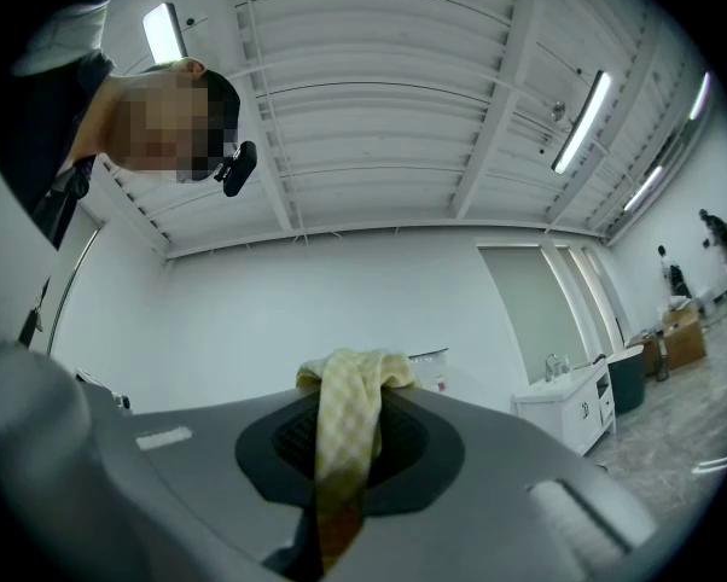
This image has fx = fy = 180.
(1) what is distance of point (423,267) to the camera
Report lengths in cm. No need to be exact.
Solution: Point (423,267) sits about 179 centimeters away.
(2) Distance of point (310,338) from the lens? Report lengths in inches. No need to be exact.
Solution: The depth is 58 inches.
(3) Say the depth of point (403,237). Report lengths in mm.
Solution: 1999 millimeters or so.
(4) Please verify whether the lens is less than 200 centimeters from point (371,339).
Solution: yes
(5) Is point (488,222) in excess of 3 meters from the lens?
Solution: no
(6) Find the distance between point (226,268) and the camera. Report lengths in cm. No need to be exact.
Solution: 184 centimeters from the camera.
